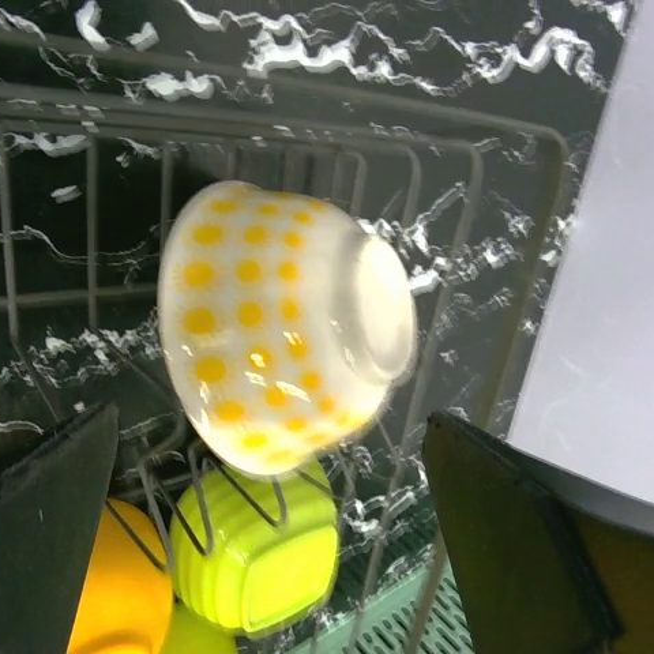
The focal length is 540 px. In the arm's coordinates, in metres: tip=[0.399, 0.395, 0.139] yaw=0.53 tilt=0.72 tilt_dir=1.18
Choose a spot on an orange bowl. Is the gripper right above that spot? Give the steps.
Orange bowl: pixel (120, 586)
Spot straight below the gripper: (202, 353)
Offset right in the image ≈ -0.034 m
Offset up in the image ≈ -0.112 m
Image right, in the arm's axes = (cos(yaw), sin(yaw)) = (cos(0.53), sin(0.53)) = (0.863, 0.506)
Image up, in the arm's axes = (-sin(yaw), cos(yaw)) = (-0.506, 0.863)
Move = offset right × image right + offset up × image up = -0.034 × (0.863, 0.506) + (-0.112) × (-0.506, 0.863) = (0.027, -0.114) m
Target = tip + move = (0.399, 0.395) + (0.027, -0.114) = (0.426, 0.281) m
Distance to move = √(0.027² + (-0.114)²) = 0.117 m
Lined up (within 0.02 m)? 0.117 ≥ 0.02, so no
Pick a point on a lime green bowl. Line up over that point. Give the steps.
Lime green bowl: pixel (256, 544)
Spot straight below the gripper: (202, 353)
Offset right in the image ≈ 0.034 m
Offset up in the image ≈ -0.129 m
Image right, in the arm's axes = (cos(yaw), sin(yaw)) = (cos(0.53), sin(0.53)) = (0.863, 0.506)
Image up, in the arm's axes = (-sin(yaw), cos(yaw)) = (-0.506, 0.863)
Move = offset right × image right + offset up × image up = 0.034 × (0.863, 0.506) + (-0.129) × (-0.506, 0.863) = (0.095, -0.094) m
Target = tip + move = (0.399, 0.395) + (0.095, -0.094) = (0.494, 0.301) m
Distance to move = √(0.095² + (-0.094)²) = 0.134 m
Lined up already (within 0.02 m)? 0.134 ≥ 0.02, so no
